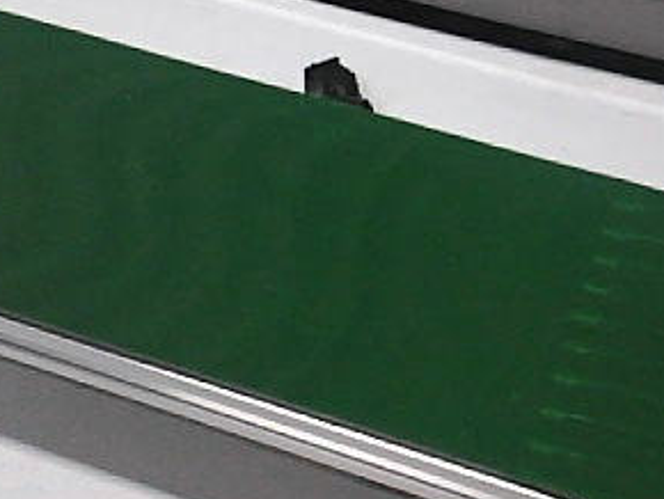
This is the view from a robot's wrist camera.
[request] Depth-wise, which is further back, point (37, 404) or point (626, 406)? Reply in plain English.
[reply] The farther one is point (37, 404).
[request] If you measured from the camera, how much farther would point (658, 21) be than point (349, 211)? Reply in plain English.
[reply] Point (658, 21) sits 16.0 centimeters further back.
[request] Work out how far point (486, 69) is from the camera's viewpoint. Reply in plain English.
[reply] About 58.9 centimeters from the camera.
